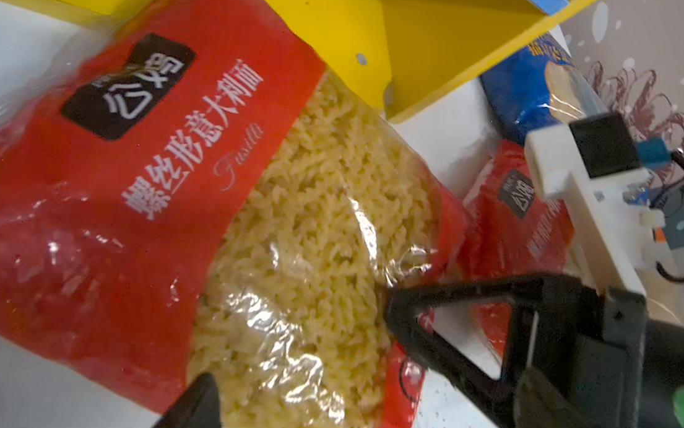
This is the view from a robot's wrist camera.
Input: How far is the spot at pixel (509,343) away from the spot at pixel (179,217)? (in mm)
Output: 147 millimetres.
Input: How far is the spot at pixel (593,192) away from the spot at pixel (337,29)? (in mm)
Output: 191 millimetres.
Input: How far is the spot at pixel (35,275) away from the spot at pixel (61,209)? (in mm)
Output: 20 millimetres.
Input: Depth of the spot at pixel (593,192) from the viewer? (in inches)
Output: 7.6 inches.
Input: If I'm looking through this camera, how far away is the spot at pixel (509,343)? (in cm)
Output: 19.0 centimetres.
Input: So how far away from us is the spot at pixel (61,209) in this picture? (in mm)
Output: 142 millimetres.
